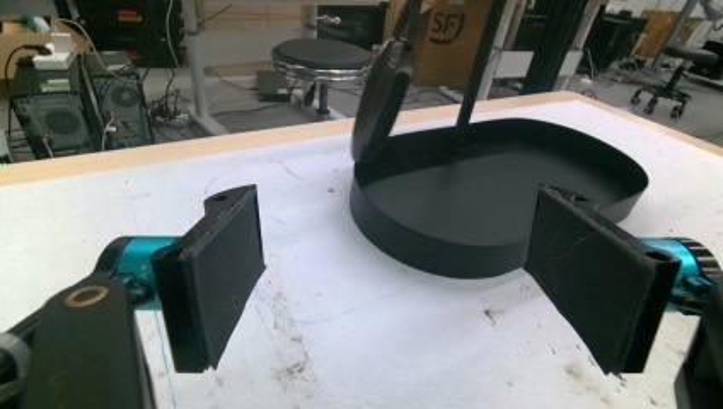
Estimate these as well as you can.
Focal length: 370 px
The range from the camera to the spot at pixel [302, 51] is 111.5 cm.
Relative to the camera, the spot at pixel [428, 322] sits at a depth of 21.4 cm.
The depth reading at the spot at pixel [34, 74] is 112.0 cm.
